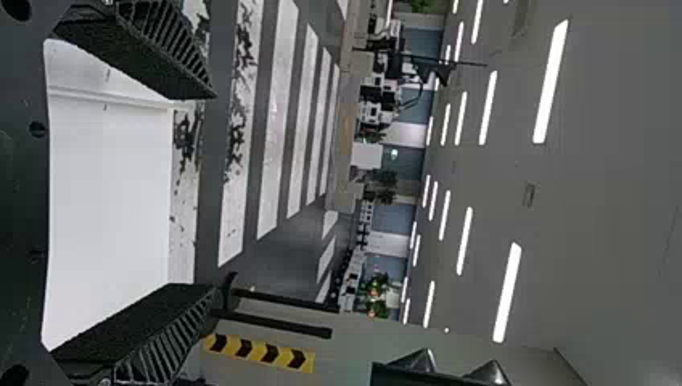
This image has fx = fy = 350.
How far is the spot at (353, 205) from me, looking through this camera? No need to be exact. Tell me briefly. -> Roughly 6.9 metres from the viewpoint.
Which one is more in the foreground, the spot at (79, 224) or the spot at (526, 129)? Tell me briefly. -> Looks like the spot at (79, 224).
Along the viewing direction, how far away is the spot at (427, 227)? No need to be exact. Answer in a sentence. -> That's 11.1 metres.
Next, the distance between the spot at (526, 129) and the spot at (79, 224). No need to be exact. Tell me briefly. -> 4.7 metres or so.
Let me check the distance from the spot at (229, 49) to the spot at (353, 205). No need to be exact. Tell me briefly. -> Estimated: 5.0 metres.
From the camera, how far is the spot at (613, 304)? No need to be exact. Answer in a sentence. -> I'd estimate 2.3 metres.
